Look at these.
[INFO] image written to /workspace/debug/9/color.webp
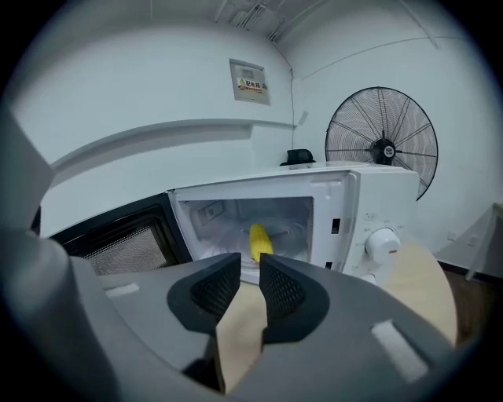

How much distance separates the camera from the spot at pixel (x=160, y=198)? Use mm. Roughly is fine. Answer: 229
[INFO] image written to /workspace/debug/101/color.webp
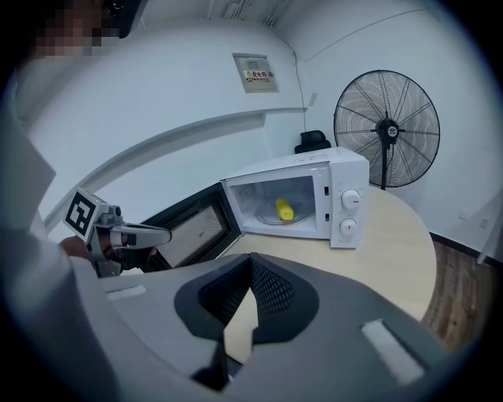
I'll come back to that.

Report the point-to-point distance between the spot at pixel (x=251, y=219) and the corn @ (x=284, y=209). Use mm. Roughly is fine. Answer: 169
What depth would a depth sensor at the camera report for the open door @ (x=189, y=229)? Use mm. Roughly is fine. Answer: 340
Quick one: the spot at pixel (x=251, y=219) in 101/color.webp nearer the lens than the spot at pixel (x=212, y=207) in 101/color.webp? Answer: no
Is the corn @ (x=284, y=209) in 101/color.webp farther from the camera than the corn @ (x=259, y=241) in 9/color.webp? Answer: yes
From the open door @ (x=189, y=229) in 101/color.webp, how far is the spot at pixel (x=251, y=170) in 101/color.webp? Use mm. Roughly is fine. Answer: 281
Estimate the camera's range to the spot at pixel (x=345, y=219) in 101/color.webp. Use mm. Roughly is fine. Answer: 236
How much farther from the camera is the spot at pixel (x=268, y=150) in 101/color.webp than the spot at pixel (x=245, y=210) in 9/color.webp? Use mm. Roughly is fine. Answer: 821
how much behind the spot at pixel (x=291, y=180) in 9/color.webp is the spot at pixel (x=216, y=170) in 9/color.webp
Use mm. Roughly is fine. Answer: 946
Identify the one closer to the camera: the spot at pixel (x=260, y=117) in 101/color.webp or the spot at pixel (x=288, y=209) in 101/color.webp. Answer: spot at pixel (x=288, y=209) in 101/color.webp
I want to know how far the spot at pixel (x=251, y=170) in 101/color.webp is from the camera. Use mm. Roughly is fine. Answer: 403
